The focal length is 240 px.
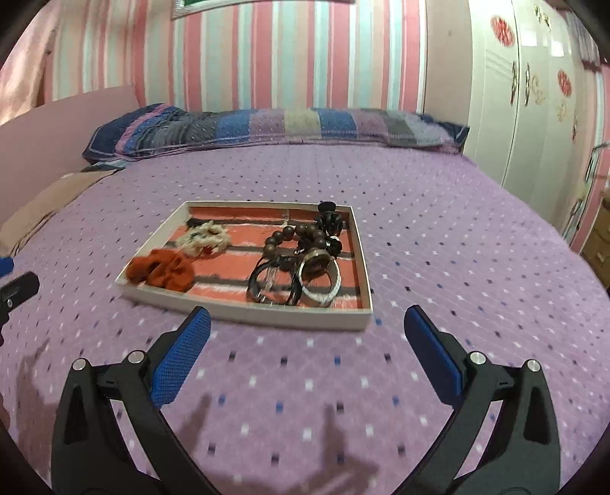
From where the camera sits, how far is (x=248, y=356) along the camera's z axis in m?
0.214

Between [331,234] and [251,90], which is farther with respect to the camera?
[251,90]

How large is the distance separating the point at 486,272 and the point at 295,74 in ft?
5.331

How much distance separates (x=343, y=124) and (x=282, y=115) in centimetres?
29.1

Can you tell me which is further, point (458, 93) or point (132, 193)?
point (458, 93)

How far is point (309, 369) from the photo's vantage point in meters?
0.206

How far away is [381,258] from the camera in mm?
351

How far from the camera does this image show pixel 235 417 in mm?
159

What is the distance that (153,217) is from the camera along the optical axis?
1.491ft

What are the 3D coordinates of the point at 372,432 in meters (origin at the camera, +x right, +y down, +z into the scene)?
(0.058, 0.164, 0.147)

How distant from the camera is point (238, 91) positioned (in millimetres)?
1388

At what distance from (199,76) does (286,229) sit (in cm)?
168.2

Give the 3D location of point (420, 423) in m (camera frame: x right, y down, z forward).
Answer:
(0.105, 0.164, 0.147)

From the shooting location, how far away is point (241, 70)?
1.297 meters

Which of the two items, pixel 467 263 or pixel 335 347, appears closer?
pixel 335 347

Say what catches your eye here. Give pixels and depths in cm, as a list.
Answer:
- bed [458,235]: 39.9 cm
- tray [248,310]: 23.7 cm

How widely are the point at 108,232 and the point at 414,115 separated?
1.670 meters

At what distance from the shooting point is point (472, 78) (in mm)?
771
